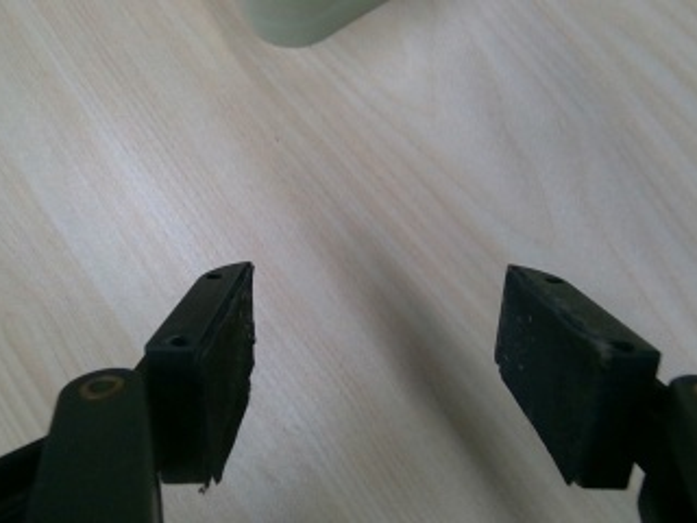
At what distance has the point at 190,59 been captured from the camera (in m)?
0.16

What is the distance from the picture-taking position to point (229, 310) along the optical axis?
0.08m

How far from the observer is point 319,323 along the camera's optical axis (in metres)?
0.16

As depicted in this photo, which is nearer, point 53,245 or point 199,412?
point 199,412

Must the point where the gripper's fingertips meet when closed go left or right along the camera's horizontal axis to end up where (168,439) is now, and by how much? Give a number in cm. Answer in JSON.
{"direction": "left", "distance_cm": 3.1}

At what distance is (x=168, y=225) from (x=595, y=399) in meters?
0.14

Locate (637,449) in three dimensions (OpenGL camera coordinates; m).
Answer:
(0.043, -0.028, -0.072)

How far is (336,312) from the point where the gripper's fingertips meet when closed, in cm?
4.5

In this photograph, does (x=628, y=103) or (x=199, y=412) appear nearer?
(x=199, y=412)

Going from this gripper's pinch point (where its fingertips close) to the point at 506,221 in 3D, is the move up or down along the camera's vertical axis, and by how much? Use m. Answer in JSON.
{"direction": "up", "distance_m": 0.019}

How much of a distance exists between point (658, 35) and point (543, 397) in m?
0.13

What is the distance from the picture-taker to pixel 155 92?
0.535 ft

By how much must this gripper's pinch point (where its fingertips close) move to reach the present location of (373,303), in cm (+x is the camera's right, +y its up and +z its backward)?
(0.4, -0.7, -4.2)

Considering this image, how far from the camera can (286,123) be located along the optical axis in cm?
15.8

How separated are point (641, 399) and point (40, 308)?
180 millimetres

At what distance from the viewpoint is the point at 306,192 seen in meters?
0.16

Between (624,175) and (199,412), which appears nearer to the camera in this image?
(199,412)

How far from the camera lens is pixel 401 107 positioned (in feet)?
0.51

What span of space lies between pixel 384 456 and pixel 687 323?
0.10 metres

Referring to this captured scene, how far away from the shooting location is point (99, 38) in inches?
6.52

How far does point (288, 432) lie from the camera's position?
156 mm

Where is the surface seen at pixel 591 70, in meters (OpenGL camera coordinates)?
(0.076, 0.060, -0.150)

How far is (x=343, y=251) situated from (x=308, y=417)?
5.6 centimetres

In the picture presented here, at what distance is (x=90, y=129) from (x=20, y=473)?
13.9 centimetres

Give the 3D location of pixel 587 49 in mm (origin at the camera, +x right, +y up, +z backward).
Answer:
(75, 67, -150)
